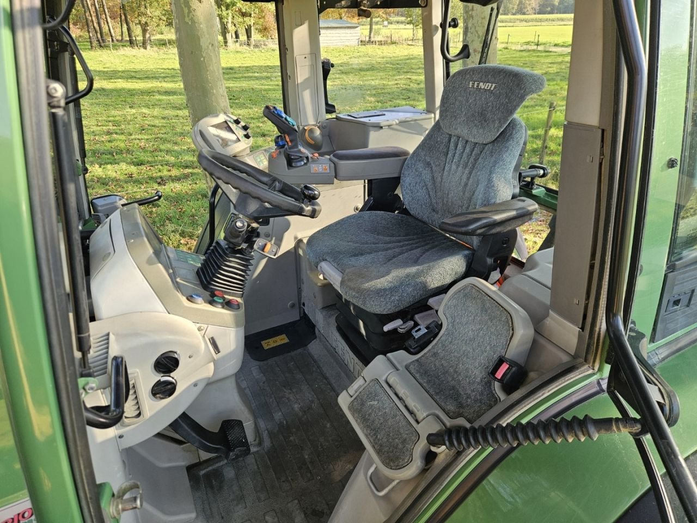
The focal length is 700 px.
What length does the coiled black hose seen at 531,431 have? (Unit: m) around 0.4 meters
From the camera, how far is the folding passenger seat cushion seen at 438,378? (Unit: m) around 1.6 meters
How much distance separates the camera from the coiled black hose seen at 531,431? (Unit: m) around 1.2 meters
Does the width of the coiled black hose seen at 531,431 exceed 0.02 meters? yes
